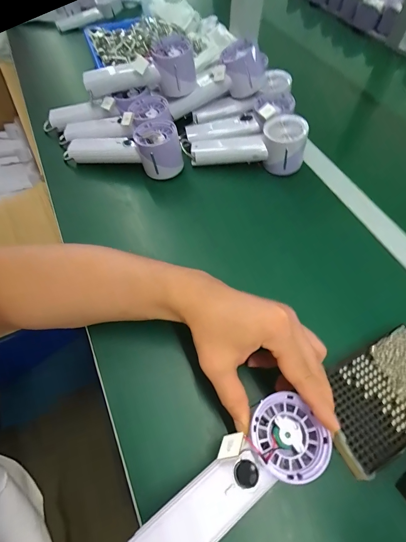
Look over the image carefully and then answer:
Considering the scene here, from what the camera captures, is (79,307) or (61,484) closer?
(79,307)

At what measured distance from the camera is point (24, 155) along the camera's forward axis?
0.69 metres

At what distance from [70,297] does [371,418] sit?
1.044ft

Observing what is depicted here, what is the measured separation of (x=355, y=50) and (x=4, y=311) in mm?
1047

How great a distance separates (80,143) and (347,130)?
801 millimetres

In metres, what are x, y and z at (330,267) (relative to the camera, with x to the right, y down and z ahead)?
(0.290, -0.007, 0.657)

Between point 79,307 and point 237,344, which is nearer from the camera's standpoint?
point 237,344

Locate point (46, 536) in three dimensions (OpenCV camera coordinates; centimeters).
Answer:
(-17.9, 30.2, 33.1)

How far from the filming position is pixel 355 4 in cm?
75.3

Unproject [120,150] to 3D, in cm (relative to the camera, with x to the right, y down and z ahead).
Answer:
(-12.5, -18.3, 44.0)

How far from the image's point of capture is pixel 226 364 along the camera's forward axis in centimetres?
24.2

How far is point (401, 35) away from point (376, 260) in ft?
1.75

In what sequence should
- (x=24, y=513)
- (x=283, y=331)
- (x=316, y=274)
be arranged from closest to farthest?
(x=283, y=331)
(x=24, y=513)
(x=316, y=274)

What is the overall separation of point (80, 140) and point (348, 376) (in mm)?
501

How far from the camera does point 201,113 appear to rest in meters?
0.50

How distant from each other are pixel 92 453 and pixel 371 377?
1.295 feet

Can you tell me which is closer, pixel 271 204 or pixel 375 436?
pixel 375 436

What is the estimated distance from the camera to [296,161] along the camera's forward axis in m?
0.44

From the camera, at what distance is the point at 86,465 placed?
0.41 m

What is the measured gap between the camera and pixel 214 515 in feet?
0.72

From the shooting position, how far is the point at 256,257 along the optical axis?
639 mm

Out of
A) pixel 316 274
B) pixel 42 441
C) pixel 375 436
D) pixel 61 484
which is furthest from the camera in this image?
pixel 316 274

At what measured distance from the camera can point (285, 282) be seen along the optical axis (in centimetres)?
67.9
